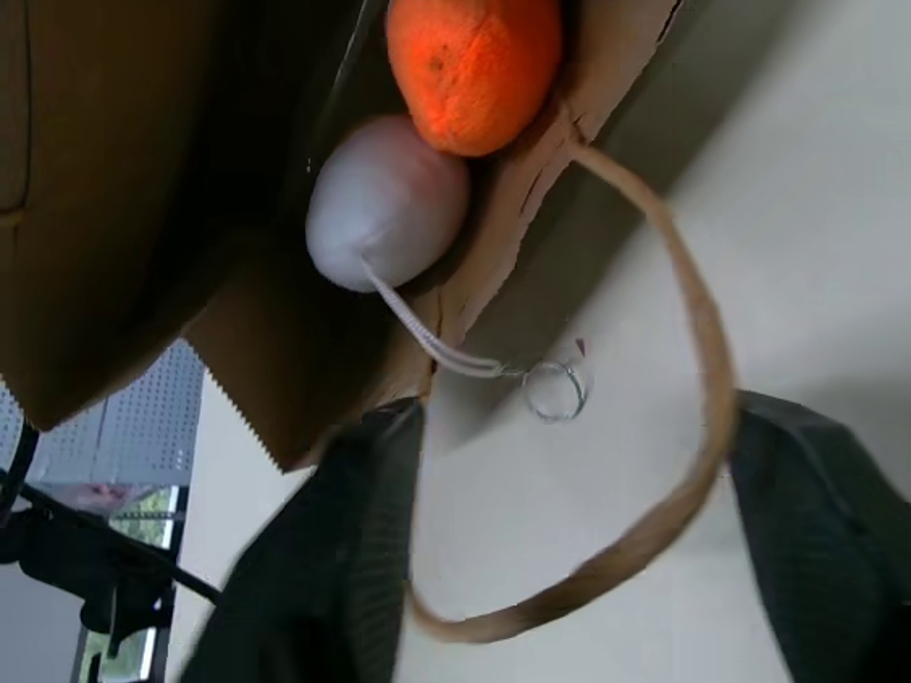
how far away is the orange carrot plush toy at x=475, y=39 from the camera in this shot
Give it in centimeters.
Close to 14.6 cm.
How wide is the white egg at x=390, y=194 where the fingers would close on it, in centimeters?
About 4.3 cm, judging by the image.
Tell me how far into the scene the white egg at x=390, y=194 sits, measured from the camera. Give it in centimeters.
That's 17.1 cm.
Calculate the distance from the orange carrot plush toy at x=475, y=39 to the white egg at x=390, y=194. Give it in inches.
Estimated: 1.8 in.
